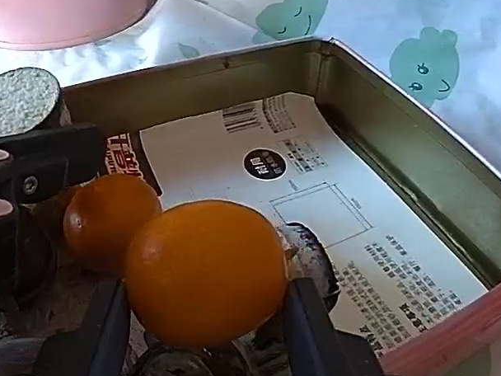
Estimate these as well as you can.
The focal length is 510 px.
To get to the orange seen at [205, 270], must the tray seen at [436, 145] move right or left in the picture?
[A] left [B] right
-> [A]
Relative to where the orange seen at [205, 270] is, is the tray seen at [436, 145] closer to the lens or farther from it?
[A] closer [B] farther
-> [B]
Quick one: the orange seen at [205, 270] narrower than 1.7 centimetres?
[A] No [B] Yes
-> [A]
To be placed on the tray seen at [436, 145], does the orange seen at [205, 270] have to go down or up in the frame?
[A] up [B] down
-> [A]
